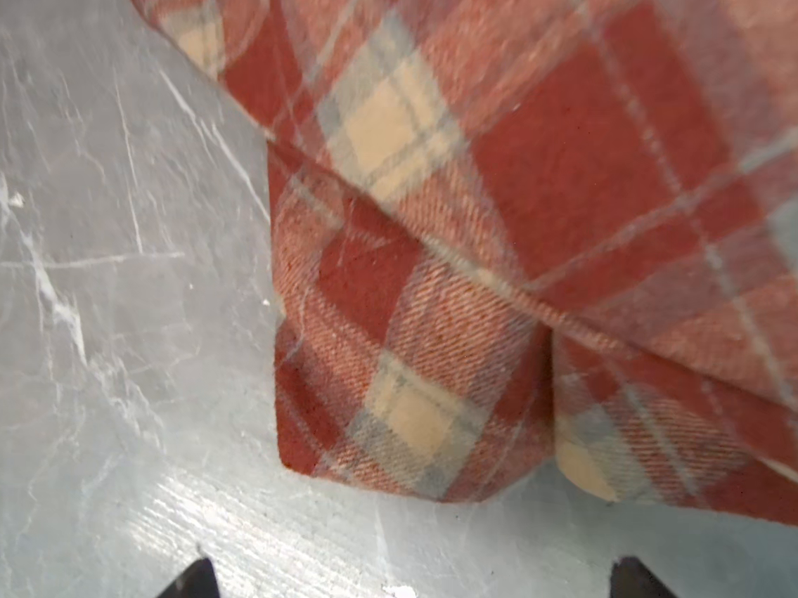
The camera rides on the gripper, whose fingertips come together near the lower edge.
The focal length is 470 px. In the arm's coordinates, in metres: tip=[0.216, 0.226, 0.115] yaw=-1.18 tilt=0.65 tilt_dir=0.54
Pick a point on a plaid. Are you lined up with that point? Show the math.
Plaid: pixel (629, 251)
Spot straight below the gripper: (434, 500)
Offset right in the image ≈ 0.051 m
Offset up in the image ≈ 0.067 m
Image right, in the arm's axes = (cos(yaw), sin(yaw)) = (cos(-1.18), sin(-1.18)) = (0.381, -0.925)
Image up, in the arm's axes = (-sin(yaw), cos(yaw)) = (0.925, 0.381)
Move = offset right × image right + offset up × image up = 0.051 × (0.381, -0.925) + 0.067 × (0.925, 0.381) = (0.081, -0.022) m
Goal = tip + move = (0.216, 0.226) + (0.081, -0.022) = (0.297, 0.204) m
Length of the move = √(0.081² + (-0.022)²) = 0.084 m
Lined up (within 0.02 m)? 0.084 ≥ 0.02, so no
